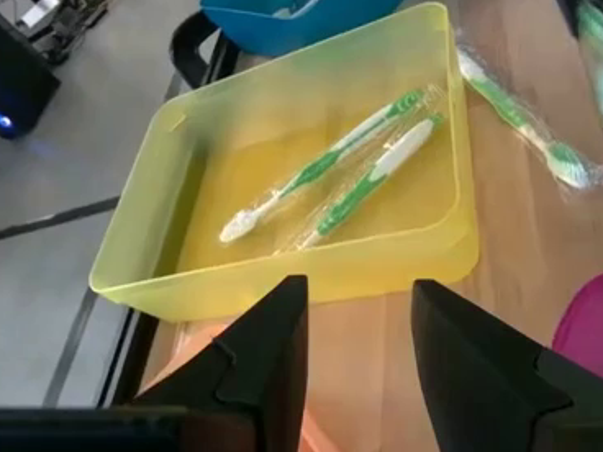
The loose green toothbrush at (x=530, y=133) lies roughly 26.2 cm from the fingertips.
